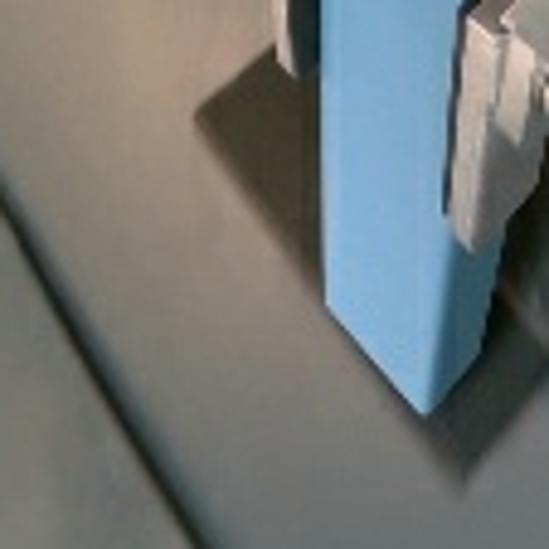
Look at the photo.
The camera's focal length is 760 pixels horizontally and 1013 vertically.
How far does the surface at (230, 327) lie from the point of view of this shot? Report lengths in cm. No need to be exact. Its depth is about 29 cm.
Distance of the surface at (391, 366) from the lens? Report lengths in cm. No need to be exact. The camera is 19 cm from the surface at (391, 366).
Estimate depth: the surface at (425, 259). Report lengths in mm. Around 155 mm.
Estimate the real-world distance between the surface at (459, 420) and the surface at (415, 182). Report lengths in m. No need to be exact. It comes to 0.08 m.
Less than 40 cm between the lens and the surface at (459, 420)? yep
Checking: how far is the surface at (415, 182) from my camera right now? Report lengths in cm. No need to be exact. Close to 14 cm.
